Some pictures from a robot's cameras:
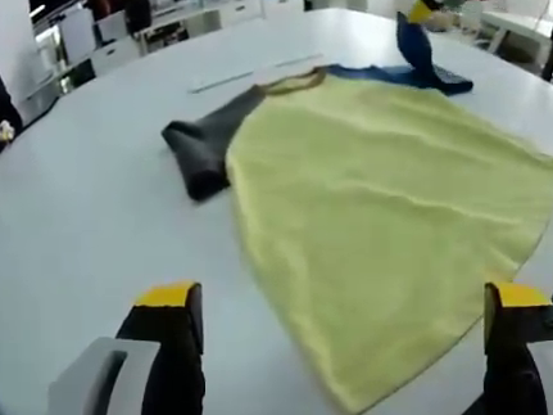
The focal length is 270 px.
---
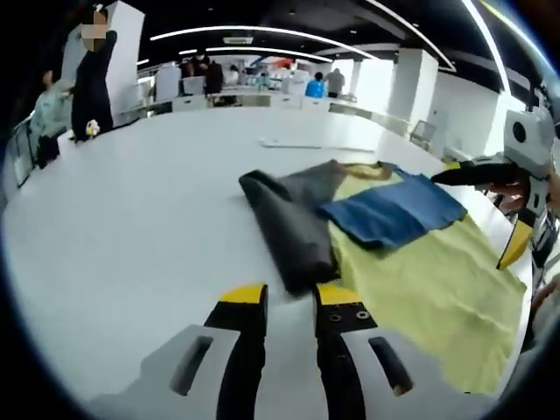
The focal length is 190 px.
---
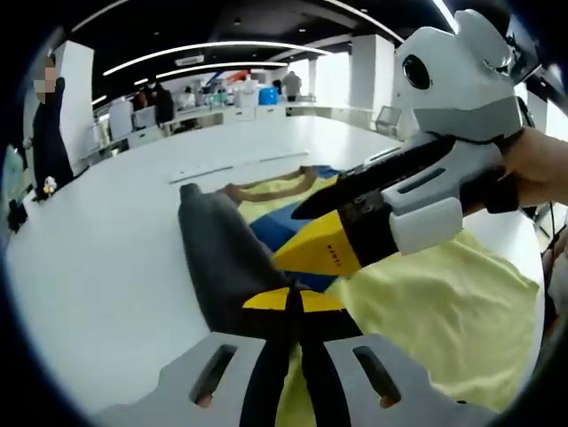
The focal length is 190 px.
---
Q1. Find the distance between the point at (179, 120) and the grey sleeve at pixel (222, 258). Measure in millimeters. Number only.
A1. 2219

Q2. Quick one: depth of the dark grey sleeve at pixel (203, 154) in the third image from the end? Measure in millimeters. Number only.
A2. 304

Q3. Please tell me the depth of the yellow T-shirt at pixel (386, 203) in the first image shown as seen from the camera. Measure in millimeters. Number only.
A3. 234

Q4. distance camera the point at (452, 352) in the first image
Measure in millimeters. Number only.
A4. 139

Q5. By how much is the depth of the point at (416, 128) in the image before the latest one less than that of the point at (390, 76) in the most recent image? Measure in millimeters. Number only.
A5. 399

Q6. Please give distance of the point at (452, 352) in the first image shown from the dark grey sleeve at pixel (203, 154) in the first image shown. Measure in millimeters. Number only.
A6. 305

